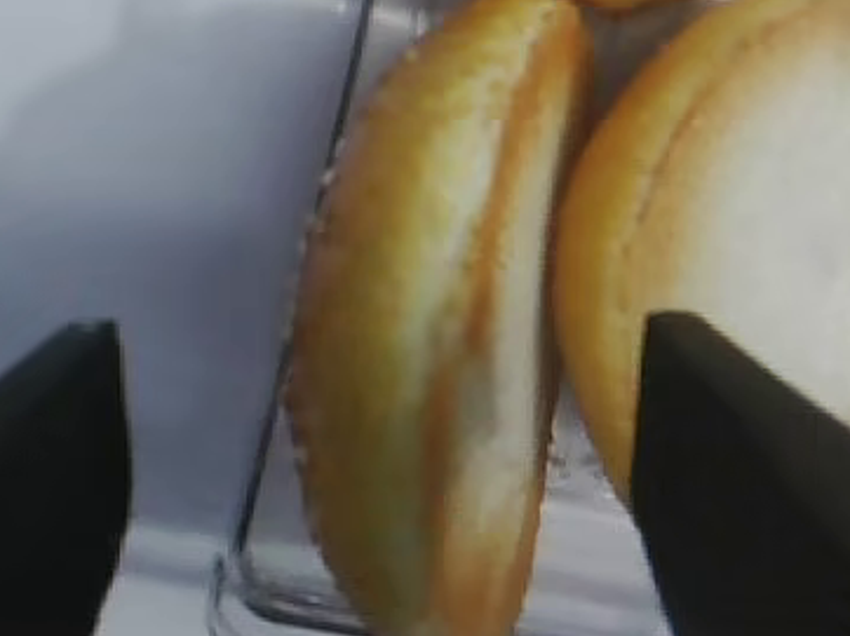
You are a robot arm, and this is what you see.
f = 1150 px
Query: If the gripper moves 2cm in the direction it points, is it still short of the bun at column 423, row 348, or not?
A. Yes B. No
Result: B. No
